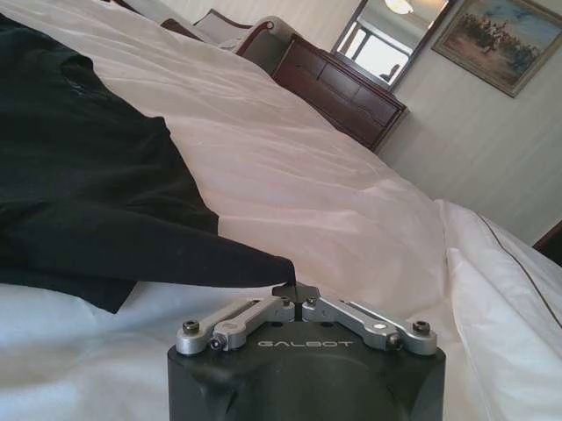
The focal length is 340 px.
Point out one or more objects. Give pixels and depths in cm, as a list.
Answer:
- white sheet (334,202): 60.7 cm

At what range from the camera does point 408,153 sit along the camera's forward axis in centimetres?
315.4

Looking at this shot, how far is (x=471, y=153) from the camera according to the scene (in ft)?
9.68

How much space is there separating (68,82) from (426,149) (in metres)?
3.14

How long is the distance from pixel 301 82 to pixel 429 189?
1.50m

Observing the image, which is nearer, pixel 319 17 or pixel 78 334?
pixel 78 334

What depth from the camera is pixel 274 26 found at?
2.71 m

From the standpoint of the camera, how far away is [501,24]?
8.789 feet

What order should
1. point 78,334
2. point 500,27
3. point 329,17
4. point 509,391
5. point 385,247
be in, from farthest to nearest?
point 329,17, point 500,27, point 385,247, point 509,391, point 78,334

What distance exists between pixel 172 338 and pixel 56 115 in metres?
0.28

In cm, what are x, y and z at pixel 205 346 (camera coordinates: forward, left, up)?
(12.1, 2.5, -4.7)

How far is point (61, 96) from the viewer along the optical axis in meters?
0.39

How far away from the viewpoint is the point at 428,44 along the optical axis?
114.89 inches

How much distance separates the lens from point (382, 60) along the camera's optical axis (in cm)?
307.7

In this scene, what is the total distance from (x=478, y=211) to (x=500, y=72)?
115.6cm

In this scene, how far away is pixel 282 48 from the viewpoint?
302.5 centimetres

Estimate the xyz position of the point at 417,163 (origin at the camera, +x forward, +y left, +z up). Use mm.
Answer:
(3141, -1284, 453)

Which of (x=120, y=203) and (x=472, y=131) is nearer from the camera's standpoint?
(x=120, y=203)
